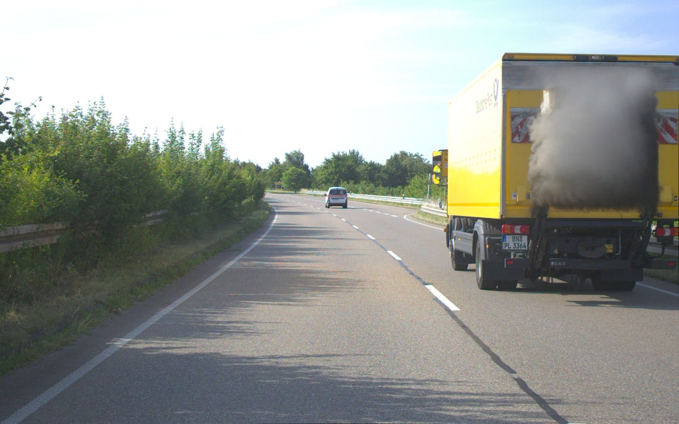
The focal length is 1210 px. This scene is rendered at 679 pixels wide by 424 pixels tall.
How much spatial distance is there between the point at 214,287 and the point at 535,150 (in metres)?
6.35

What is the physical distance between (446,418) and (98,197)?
379 inches

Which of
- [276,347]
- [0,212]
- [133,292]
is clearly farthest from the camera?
[133,292]

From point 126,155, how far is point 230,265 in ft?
16.8

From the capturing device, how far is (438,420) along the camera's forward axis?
8.25m

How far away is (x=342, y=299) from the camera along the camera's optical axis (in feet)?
57.0

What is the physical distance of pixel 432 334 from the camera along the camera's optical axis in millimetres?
13127

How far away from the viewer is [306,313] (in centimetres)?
1515

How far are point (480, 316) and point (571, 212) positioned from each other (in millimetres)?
1736

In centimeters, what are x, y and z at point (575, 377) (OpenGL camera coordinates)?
(200, -142, -1017)

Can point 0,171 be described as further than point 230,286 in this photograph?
No

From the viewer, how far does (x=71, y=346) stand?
11.6 meters

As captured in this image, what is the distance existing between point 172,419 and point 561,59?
8812mm

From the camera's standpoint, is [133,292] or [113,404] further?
[133,292]

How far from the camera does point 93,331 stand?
1272 cm

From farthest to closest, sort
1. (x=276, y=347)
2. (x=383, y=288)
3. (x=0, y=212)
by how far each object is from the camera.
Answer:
(x=383, y=288) > (x=276, y=347) > (x=0, y=212)

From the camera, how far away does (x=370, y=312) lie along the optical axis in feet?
50.9

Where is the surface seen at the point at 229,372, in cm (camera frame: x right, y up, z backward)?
(-91, -138, -1019)

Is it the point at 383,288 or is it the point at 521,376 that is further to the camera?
the point at 383,288

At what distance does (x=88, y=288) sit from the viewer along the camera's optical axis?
15.9 meters

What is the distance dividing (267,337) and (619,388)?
4.35m

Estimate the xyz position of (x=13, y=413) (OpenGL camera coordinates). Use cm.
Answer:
(-222, -140, -832)

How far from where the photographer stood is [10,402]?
8.68m
